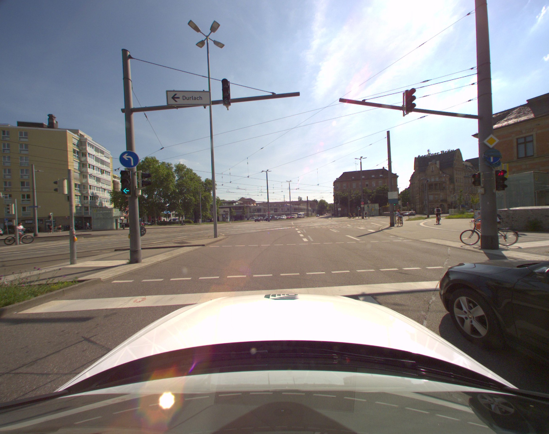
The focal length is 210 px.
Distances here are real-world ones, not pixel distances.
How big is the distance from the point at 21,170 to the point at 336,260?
70286 mm

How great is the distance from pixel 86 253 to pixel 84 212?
186 feet

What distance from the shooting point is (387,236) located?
47.2ft

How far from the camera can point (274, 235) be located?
16.5m

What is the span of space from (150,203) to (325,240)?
200 feet

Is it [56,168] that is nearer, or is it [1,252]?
[1,252]

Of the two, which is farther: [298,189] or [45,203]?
[45,203]

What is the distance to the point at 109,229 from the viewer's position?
3960 cm

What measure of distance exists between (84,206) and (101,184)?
9350mm

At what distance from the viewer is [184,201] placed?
65796mm

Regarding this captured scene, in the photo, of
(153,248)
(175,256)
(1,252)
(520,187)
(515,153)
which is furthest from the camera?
(515,153)

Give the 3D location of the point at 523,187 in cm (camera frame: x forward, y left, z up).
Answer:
(1761, -2103, 238)

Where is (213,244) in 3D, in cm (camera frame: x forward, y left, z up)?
(1176, 370, -162)

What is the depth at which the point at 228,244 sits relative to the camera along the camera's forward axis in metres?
11.8

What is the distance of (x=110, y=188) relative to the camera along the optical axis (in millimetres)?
65437

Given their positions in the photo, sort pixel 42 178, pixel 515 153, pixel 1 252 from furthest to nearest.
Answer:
pixel 42 178, pixel 515 153, pixel 1 252

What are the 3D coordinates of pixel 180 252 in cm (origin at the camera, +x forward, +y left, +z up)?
(899, 429, -160)

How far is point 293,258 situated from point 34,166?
221ft

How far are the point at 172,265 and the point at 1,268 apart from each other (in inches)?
260

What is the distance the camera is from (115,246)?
40.6ft

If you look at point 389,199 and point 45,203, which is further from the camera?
point 45,203

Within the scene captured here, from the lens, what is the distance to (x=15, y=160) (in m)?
44.4

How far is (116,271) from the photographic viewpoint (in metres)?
6.06
